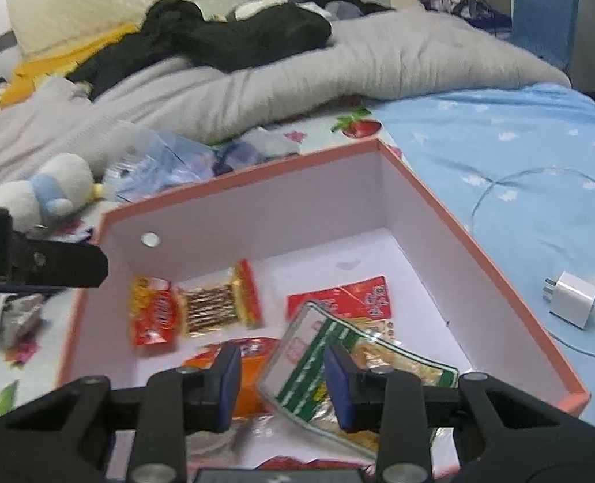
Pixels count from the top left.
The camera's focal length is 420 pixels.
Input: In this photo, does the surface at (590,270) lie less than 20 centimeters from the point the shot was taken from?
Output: no
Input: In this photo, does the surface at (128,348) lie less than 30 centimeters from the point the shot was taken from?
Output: no
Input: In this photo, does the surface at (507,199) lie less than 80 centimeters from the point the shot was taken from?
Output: yes
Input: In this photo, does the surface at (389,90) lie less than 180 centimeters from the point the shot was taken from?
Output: yes
